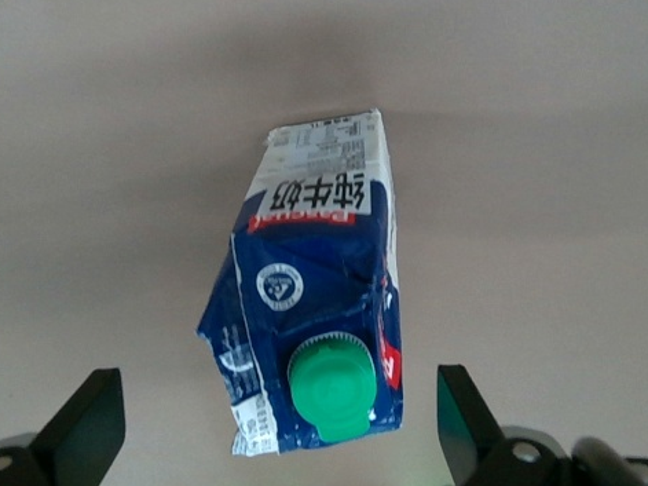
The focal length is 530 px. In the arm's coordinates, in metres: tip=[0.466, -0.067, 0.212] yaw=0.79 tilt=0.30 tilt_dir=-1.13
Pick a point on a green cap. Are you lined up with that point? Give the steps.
Green cap: pixel (332, 375)
Spot straight below the gripper: (291, 322)
Gap right in the image ~ 0.014 m
Gap up in the image ~ -0.017 m
Image right, in the arm's axes = (cos(yaw), sin(yaw)) = (cos(0.79), sin(0.79)) = (0.704, 0.710)
Image up, in the arm's axes = (-sin(yaw), cos(yaw)) = (-0.710, 0.704)
Move = gap right * image right + gap up * image up = 0.014 * (0.704, 0.710) + (-0.017) * (-0.710, 0.704) = (0.022, -0.002) m
Goal = tip + move = (0.466, -0.067) + (0.022, -0.002) = (0.488, -0.069) m
Distance to move = sqrt(0.022**2 + (-0.002)**2) = 0.022 m
Lined up (within 0.02 m)? 0.022 >= 0.02, so no
